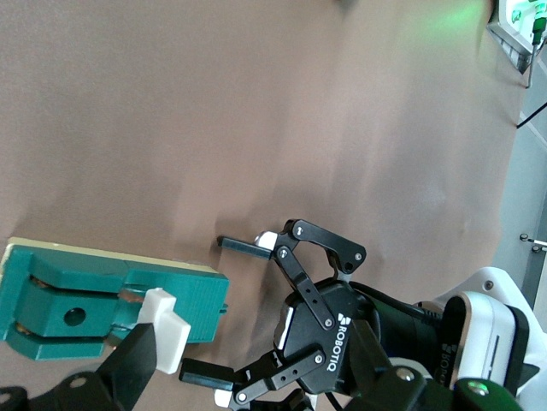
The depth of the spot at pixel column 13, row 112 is 0.162 m.
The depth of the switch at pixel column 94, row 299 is 0.155 m.
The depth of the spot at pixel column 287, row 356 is 0.206 m.
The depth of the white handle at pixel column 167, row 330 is 0.148 m.
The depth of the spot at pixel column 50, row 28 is 0.166 m.
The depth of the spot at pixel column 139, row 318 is 0.157 m.
